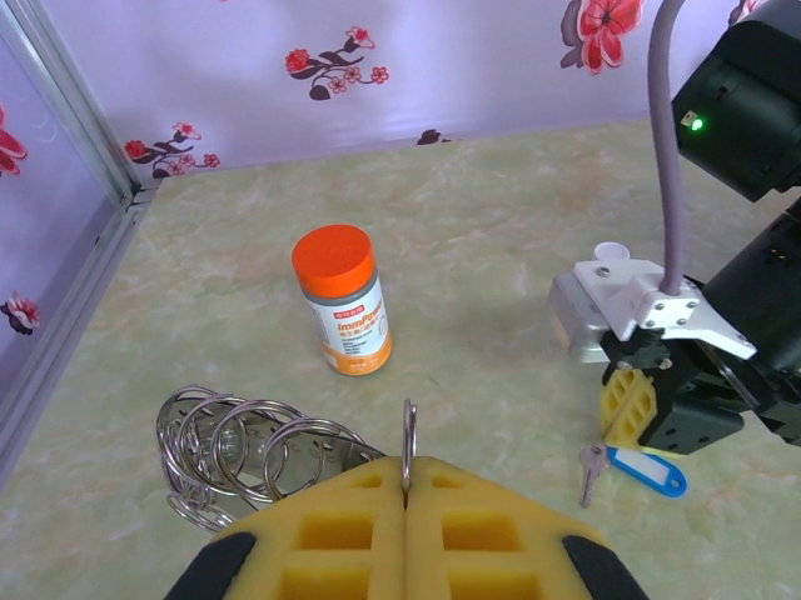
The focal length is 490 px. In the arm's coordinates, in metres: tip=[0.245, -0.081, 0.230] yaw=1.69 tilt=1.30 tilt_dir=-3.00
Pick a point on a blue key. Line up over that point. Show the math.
Blue key: at (641, 475)
Where the gripper would land: below the picture
Error right in the picture ≈ 0.125 m
Error up in the picture ≈ 0.090 m
Picture right, in the arm's axes = (cos(yaw), sin(yaw)) = (cos(1.69), sin(1.69)) = (-0.119, 0.993)
Picture up, in the arm's axes = (-sin(yaw), cos(yaw)) = (-0.993, -0.119)
Move = error right × picture right + error up × picture up = 0.125 × (-0.119, 0.993) + 0.090 × (-0.993, -0.119) = (-0.104, 0.113) m
Target = tip + move = (0.245, -0.081) + (-0.104, 0.113) = (0.141, 0.032) m
Length of the move = √((-0.104)² + 0.113²) = 0.154 m
Lined up before the move (within 0.02 m)? 0.154 ≥ 0.02, so no
